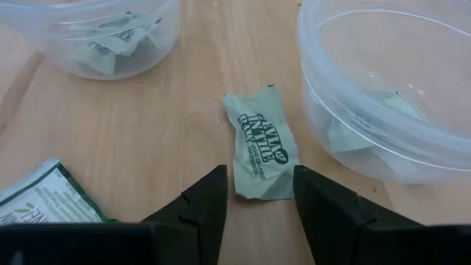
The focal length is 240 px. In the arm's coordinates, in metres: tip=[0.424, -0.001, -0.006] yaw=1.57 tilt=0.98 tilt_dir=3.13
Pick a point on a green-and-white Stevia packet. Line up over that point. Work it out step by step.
Green-and-white Stevia packet: pixel (266, 155)
Going straight down, the gripper lands at: (259, 175)
Offset right in the image ≈ 0.003 m
Offset up in the image ≈ 0.010 m
Image right, in the arm's axes = (cos(yaw), sin(yaw)) = (cos(1.57), sin(1.57)) = (0.001, 1.000)
Image up, in the arm's axes = (-sin(yaw), cos(yaw)) = (-1.000, 0.001)
Move = offset right * image right + offset up * image up = 0.003 * (0.001, 1.000) + 0.010 * (-1.000, 0.001) = (-0.010, 0.003) m
New position = tip + move = (0.424, -0.001) + (-0.010, 0.003) = (0.414, 0.002) m
Length of the move = sqrt((-0.010)^2 + 0.003^2) = 0.010 m
Lined up to begin with (within 0.02 m)? 0.010 < 0.02, so yes
